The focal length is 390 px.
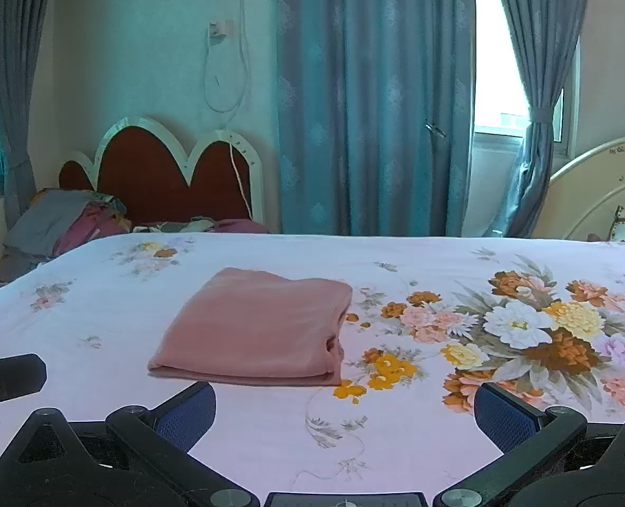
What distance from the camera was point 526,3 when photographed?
3.818ft

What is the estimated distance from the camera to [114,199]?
6.056ft

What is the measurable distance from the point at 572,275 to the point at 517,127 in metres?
1.00

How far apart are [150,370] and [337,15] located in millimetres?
1501

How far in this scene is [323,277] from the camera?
27.98 inches

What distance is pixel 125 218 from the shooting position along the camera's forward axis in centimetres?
188.0

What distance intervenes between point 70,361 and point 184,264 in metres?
0.36

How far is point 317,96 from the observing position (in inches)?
60.16

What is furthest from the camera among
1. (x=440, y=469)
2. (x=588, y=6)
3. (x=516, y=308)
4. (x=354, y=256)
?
(x=588, y=6)

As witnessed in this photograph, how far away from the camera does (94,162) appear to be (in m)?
1.93

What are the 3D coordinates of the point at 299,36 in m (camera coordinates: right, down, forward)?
(-0.072, -0.909, 1.459)

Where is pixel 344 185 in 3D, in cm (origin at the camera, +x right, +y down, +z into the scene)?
(13.5, -29.2, 166.3)

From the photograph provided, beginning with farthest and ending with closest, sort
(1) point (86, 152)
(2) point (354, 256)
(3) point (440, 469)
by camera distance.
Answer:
(1) point (86, 152), (2) point (354, 256), (3) point (440, 469)

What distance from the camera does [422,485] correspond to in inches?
11.29

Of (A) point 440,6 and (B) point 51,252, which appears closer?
(A) point 440,6

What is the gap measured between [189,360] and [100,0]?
89.20 inches

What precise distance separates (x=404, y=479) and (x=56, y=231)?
1.78 m

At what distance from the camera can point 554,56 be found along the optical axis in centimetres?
121.0

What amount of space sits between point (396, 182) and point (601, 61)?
3.646 ft

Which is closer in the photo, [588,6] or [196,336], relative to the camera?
[196,336]

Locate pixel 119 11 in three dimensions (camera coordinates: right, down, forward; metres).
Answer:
(-1.071, -1.338, 1.653)

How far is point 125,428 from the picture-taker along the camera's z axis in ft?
0.26

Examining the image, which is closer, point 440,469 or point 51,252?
point 440,469
